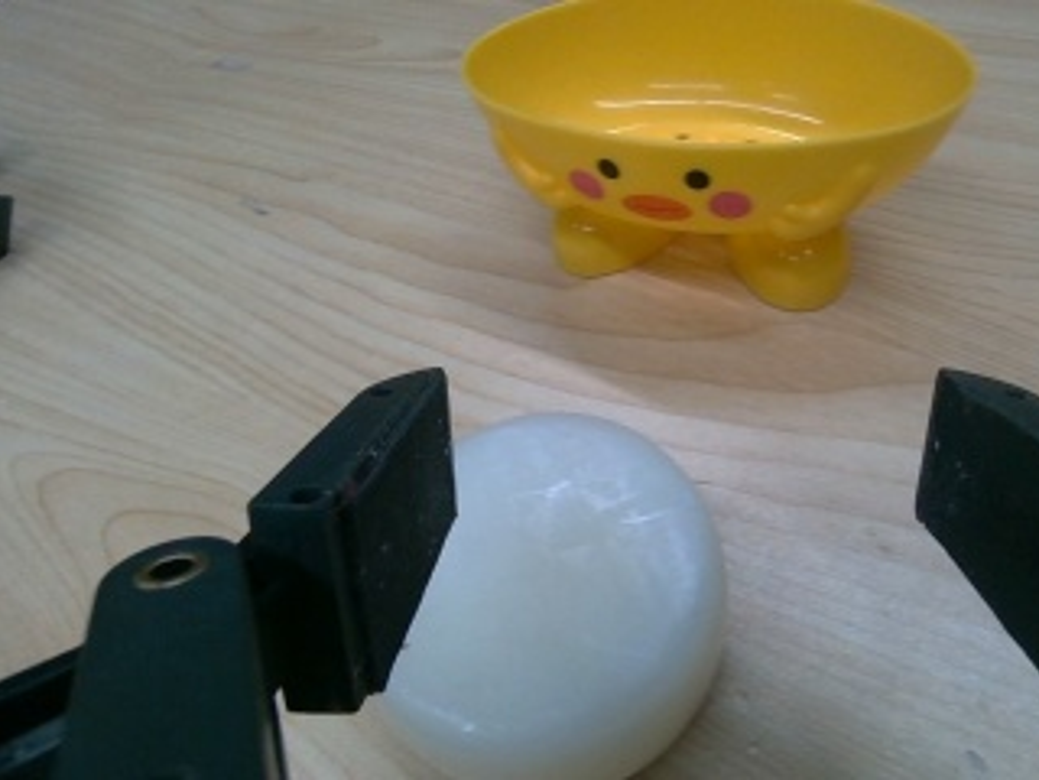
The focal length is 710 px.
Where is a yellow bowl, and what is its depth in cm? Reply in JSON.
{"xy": [728, 118], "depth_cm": 21.2}
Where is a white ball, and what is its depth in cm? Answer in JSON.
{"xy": [556, 664], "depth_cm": 11.1}
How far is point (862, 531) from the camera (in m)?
0.152
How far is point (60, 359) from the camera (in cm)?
22.0
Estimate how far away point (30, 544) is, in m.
0.178
